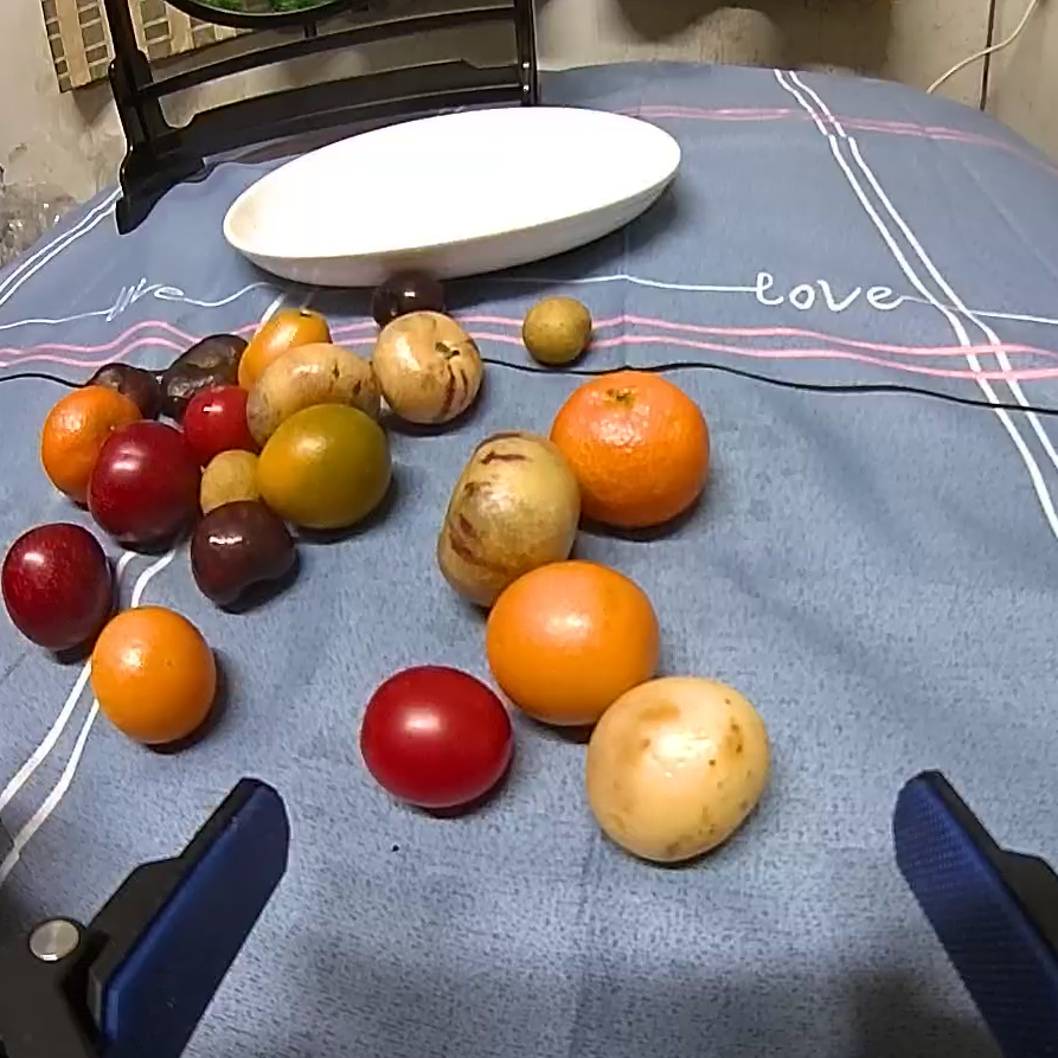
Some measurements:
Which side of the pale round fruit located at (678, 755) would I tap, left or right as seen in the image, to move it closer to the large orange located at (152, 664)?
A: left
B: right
B
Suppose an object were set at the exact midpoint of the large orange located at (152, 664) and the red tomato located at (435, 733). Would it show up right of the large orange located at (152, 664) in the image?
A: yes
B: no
A
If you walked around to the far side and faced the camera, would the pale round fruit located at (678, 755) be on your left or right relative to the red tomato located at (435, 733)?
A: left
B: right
A
